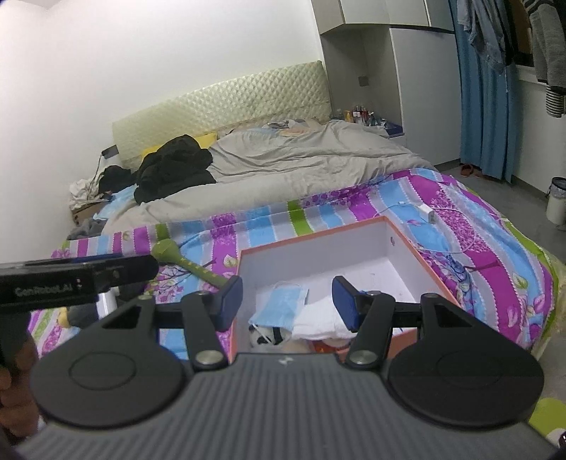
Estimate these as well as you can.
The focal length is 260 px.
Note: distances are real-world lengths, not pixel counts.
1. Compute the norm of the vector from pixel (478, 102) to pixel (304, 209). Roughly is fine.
2.0 meters
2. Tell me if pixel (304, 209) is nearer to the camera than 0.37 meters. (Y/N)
N
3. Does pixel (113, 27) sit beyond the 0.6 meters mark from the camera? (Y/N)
Y
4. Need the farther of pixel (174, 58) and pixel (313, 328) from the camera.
pixel (174, 58)
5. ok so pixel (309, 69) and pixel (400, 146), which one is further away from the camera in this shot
pixel (309, 69)
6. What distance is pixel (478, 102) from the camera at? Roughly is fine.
1.6 meters
